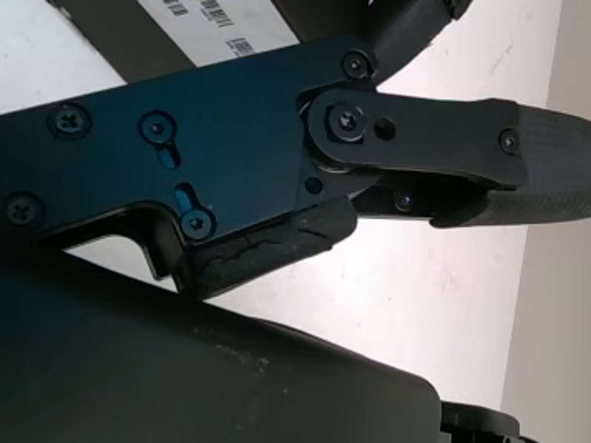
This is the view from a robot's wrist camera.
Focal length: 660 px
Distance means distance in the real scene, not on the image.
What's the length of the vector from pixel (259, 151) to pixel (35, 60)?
132 mm
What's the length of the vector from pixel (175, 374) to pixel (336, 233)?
30 mm
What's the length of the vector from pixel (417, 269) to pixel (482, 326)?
144 mm
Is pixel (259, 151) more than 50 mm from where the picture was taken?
yes
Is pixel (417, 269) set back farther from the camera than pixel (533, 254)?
no
